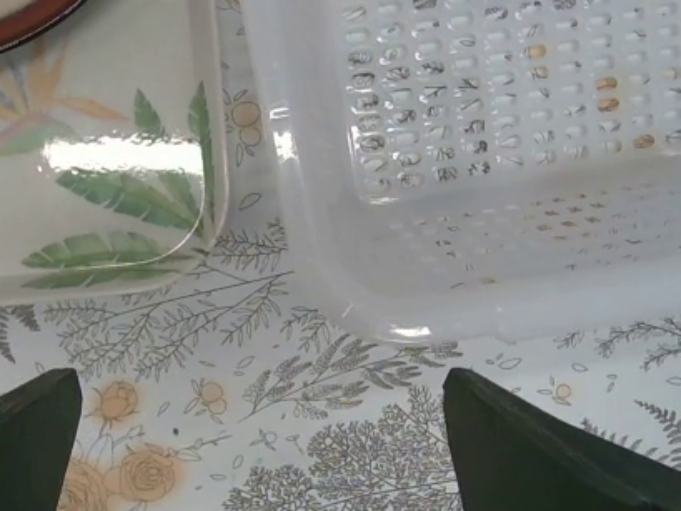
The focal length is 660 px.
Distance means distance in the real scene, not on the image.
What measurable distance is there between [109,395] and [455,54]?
0.744 feet

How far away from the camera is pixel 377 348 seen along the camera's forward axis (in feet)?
1.042

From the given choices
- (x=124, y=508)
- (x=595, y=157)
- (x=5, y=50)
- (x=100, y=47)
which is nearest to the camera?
(x=5, y=50)

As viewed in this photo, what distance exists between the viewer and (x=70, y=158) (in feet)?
0.921

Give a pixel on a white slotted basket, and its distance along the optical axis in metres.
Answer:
[531, 110], 0.325 metres

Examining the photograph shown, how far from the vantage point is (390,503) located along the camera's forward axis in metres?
0.325

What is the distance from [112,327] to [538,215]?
0.668ft

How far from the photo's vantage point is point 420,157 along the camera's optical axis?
0.316 metres

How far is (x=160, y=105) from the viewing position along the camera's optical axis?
287 millimetres

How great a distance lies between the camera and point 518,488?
4.20 inches

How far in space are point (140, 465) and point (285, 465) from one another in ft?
0.231

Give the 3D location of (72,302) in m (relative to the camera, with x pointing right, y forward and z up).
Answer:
(-0.124, 0.289, -0.021)

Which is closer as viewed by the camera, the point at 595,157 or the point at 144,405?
the point at 144,405

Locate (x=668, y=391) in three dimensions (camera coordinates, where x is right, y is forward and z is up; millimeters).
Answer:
(167, 350, -71)

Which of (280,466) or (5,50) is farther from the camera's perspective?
(280,466)

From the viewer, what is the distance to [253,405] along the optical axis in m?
0.309

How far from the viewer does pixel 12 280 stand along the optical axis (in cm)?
28.0

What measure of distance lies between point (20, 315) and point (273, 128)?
16.7 centimetres
